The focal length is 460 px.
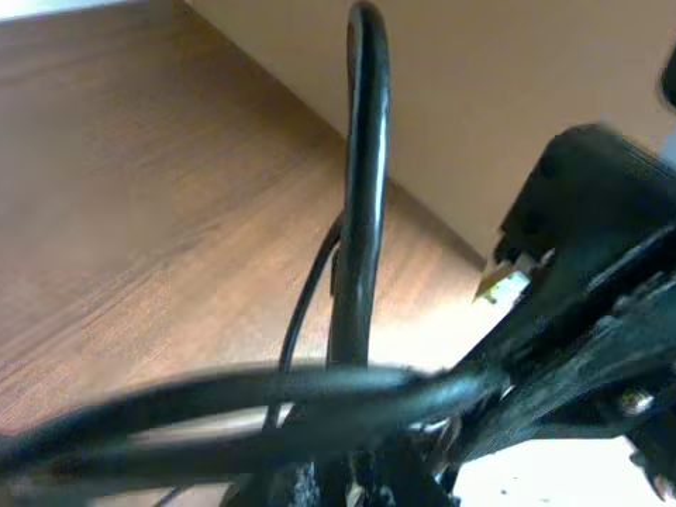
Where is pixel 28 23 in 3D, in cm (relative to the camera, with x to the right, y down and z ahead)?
(-44.7, -33.3, 67.1)

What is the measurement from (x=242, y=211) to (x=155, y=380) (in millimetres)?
272

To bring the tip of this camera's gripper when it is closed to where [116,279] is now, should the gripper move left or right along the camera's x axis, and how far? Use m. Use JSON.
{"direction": "left", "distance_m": 0.251}

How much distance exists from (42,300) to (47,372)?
3.04 inches

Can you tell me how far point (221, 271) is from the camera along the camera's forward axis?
0.591 metres

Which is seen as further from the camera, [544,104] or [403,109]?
[403,109]

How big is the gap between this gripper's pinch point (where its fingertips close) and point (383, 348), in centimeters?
56.6

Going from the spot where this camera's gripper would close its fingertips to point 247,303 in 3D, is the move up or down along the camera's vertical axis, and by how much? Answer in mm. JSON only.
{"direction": "down", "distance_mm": 29}

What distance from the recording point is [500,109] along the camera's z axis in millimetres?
745

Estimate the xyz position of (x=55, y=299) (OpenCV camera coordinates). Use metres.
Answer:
(-0.290, 0.047, 0.477)

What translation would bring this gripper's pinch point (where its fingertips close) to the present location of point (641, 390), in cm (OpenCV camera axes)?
(8.2, 0.4, 2.7)

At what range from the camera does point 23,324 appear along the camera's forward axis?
1.474 feet

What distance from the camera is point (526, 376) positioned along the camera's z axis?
0.327ft

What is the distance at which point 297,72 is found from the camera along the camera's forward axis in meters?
0.877

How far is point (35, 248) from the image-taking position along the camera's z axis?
0.496 m

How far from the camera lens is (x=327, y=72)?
0.851 m

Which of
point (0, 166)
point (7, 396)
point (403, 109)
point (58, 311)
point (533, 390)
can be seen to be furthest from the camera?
point (403, 109)

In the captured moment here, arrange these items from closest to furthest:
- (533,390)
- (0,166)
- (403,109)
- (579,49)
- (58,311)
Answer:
(533,390)
(58,311)
(0,166)
(579,49)
(403,109)

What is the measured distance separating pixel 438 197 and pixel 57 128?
2.052 ft

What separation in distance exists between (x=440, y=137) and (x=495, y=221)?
0.189 m

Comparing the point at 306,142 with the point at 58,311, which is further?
the point at 306,142

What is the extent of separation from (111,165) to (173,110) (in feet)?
0.523

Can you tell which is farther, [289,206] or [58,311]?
[289,206]

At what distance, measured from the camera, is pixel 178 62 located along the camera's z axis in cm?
78.5

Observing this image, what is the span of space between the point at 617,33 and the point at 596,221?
0.676 metres

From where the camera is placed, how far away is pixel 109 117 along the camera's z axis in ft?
2.116

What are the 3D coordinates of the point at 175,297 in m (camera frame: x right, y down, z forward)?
(-0.190, 0.052, 0.540)
